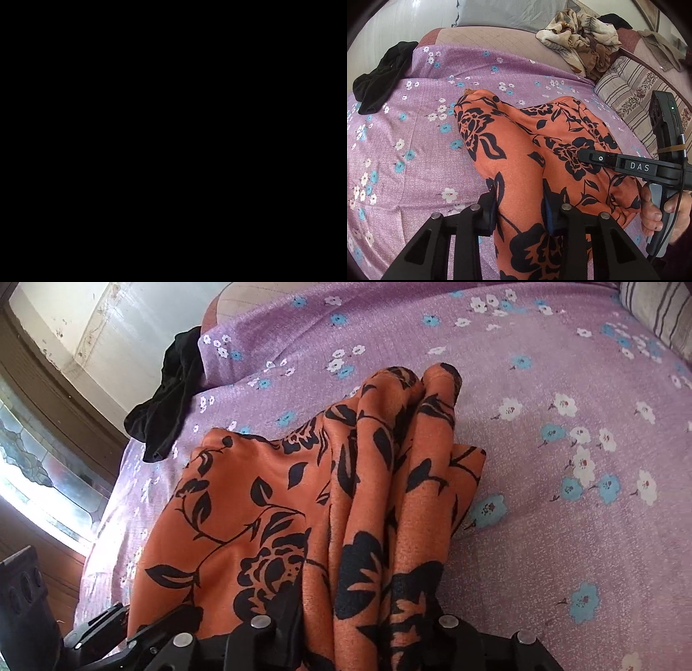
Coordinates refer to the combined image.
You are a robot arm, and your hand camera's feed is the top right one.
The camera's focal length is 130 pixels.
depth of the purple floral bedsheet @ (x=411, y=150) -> 0.169 m
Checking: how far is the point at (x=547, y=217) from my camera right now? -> 0.077 m
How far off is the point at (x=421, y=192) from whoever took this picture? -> 0.136 m
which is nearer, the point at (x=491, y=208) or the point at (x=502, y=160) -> the point at (x=491, y=208)
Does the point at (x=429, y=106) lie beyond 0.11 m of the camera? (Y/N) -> Y
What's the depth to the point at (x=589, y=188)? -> 0.137 m
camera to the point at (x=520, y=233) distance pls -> 0.072 m
